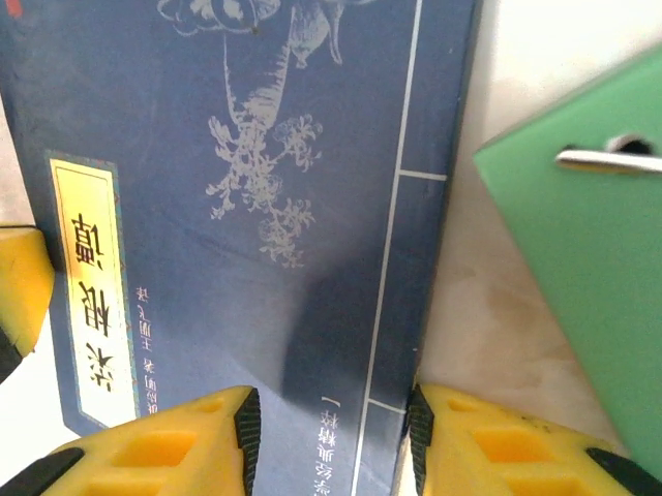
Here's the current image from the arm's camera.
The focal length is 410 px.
1. Looking at a transparency of this image from its reverse side, is the green flat board @ column 579, row 248 to the left or right?
(A) right
(B) left
B
2. Which half of the photo could be discarded by mistake without losing the part of the green flat board @ column 579, row 248, right or left?
(A) right
(B) left
B
